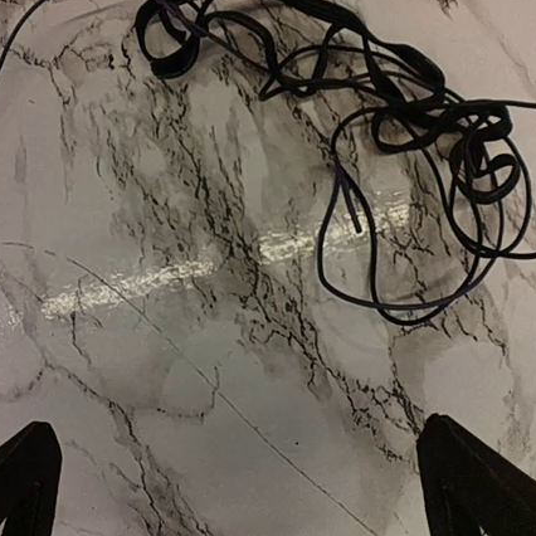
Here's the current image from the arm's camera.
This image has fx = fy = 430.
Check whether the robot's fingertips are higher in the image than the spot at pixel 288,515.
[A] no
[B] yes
B
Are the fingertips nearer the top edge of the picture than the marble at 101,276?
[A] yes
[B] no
B
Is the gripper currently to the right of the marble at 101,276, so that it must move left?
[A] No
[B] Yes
B
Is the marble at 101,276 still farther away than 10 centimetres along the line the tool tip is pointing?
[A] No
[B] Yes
A
